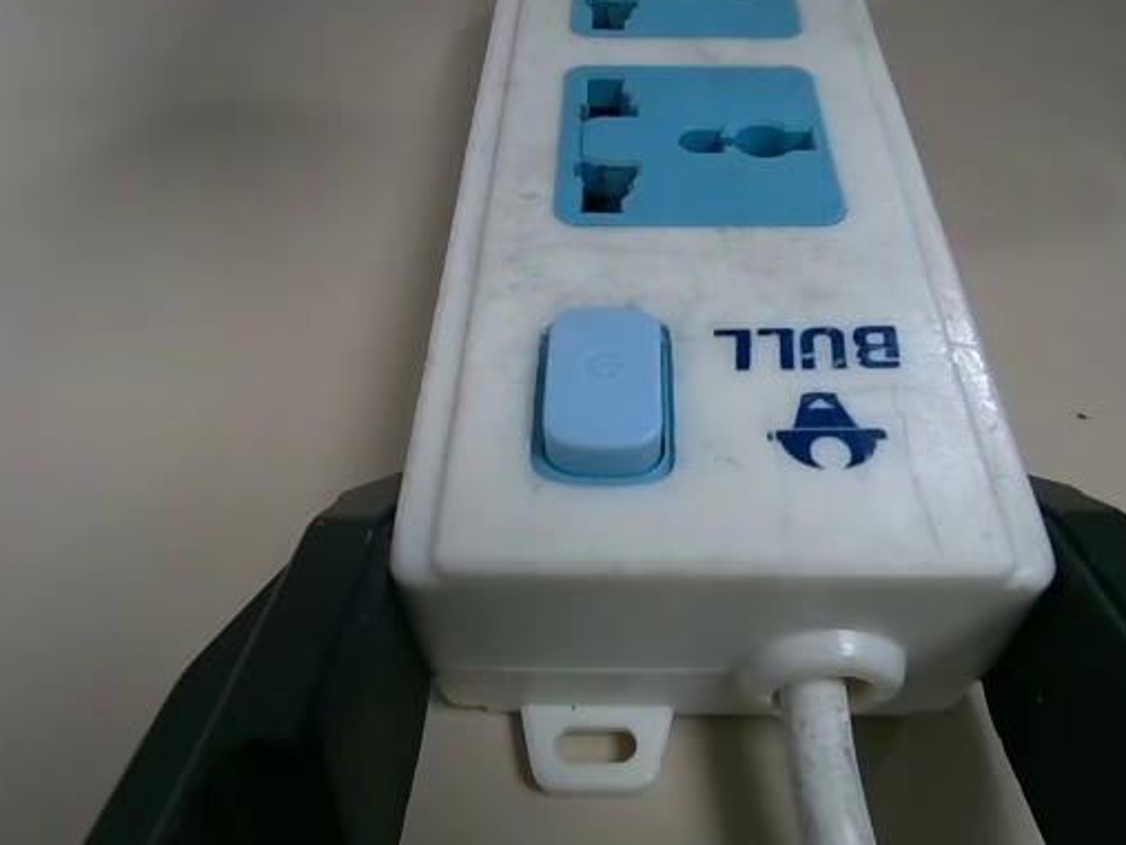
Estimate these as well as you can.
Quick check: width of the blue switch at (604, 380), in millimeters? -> 12 millimeters.
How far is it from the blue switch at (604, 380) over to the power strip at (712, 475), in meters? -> 0.013 meters.
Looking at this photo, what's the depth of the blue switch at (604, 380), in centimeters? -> 8.0 centimeters.
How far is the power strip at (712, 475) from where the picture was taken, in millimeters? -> 78 millimeters.
